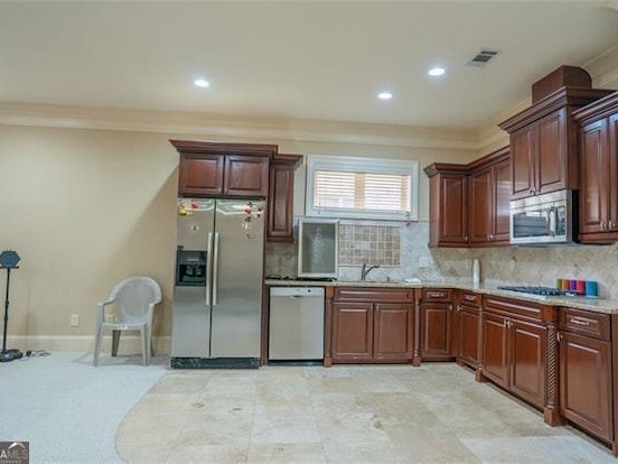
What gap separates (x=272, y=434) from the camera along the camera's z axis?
2.68 meters

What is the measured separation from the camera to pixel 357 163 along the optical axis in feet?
16.8

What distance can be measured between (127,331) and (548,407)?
434 centimetres

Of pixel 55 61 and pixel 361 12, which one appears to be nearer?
pixel 361 12

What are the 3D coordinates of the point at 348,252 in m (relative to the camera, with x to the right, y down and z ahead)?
(0.51, 0.26, 5.06)

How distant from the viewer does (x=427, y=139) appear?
17.2 feet

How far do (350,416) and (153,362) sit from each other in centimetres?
243

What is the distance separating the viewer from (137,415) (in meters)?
2.99

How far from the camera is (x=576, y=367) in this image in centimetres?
269

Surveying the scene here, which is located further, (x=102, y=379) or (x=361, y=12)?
(x=102, y=379)

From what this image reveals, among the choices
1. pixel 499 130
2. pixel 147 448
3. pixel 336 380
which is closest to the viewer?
pixel 147 448

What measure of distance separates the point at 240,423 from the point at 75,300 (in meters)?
3.05

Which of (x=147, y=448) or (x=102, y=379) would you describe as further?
(x=102, y=379)

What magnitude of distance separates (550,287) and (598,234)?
1.11 metres

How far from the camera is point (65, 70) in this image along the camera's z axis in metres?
3.88

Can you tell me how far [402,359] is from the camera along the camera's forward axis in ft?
14.6

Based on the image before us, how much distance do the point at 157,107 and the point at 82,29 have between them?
5.26 feet

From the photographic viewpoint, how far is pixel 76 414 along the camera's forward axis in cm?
299

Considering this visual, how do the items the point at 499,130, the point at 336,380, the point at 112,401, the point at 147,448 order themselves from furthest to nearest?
the point at 499,130
the point at 336,380
the point at 112,401
the point at 147,448

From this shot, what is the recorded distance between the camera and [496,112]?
4.60 meters

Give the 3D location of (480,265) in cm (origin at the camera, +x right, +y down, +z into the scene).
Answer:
(218, 42, 503)

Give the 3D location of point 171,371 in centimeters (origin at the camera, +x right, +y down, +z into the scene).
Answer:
(-138, 140, 408)

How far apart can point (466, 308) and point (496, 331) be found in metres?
0.66
